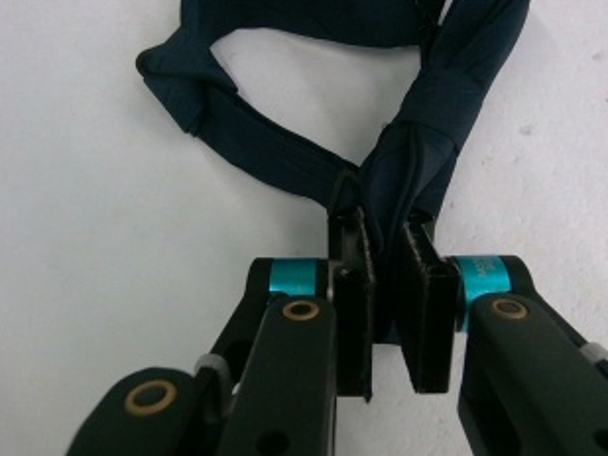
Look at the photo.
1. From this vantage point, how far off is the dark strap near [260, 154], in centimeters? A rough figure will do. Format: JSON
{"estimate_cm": 11}
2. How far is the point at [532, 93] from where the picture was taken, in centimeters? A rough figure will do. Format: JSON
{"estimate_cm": 13}
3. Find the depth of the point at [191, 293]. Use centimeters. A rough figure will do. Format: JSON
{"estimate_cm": 12}
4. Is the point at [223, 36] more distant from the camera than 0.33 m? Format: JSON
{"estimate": false}
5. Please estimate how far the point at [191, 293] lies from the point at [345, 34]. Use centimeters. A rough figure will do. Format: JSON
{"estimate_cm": 9}
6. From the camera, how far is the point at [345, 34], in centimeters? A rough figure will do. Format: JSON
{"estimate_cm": 13}
